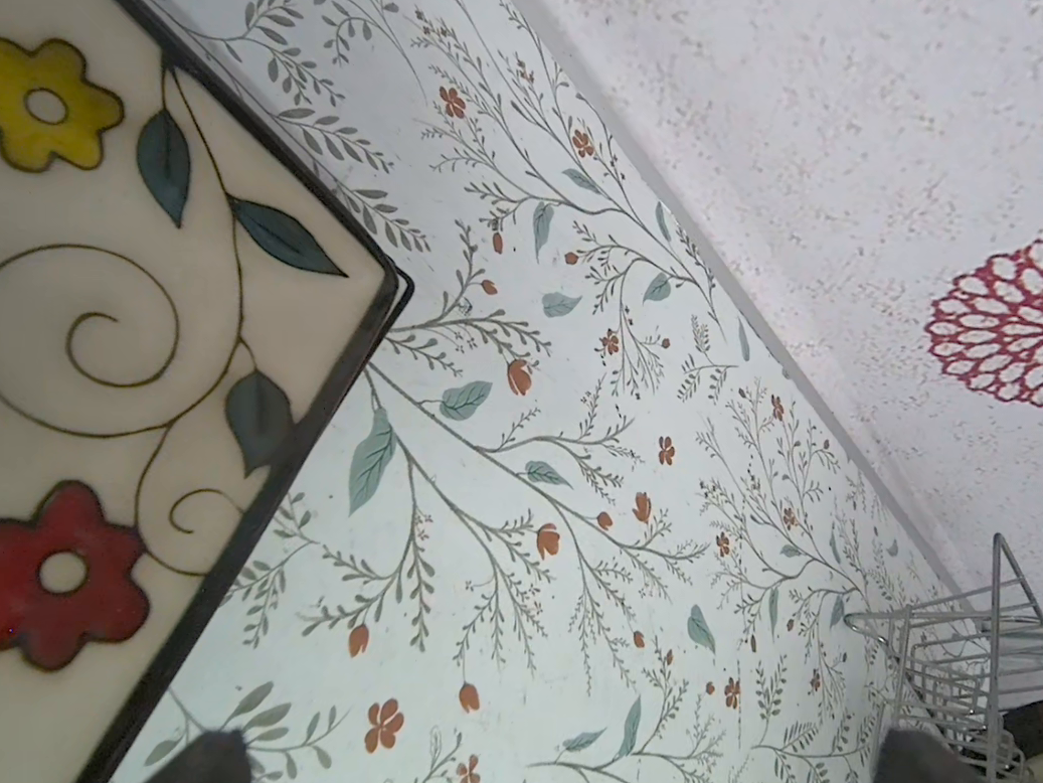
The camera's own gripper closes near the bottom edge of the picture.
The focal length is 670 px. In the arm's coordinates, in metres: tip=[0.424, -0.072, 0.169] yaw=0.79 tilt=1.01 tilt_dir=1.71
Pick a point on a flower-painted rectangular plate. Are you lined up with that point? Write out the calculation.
Flower-painted rectangular plate: at (27, 305)
Where the gripper would land if lowered vertically: (182, 675)
Gap right in the image ≈ -0.057 m
Gap up in the image ≈ 0.089 m
Image right, in the arm's axes = (cos(yaw), sin(yaw)) = (cos(0.79), sin(0.79)) = (0.704, 0.710)
Image up, in the arm's axes = (-sin(yaw), cos(yaw)) = (-0.710, 0.704)
Move = gap right * image right + gap up * image up = -0.057 * (0.704, 0.710) + 0.089 * (-0.710, 0.704) = (-0.103, 0.022) m
New position = tip + move = (0.424, -0.072) + (-0.103, 0.022) = (0.321, -0.050) m
Distance to move = sqrt((-0.103)^2 + 0.022^2) = 0.105 m
Lined up (within 0.02 m)? 0.105 >= 0.02, so no
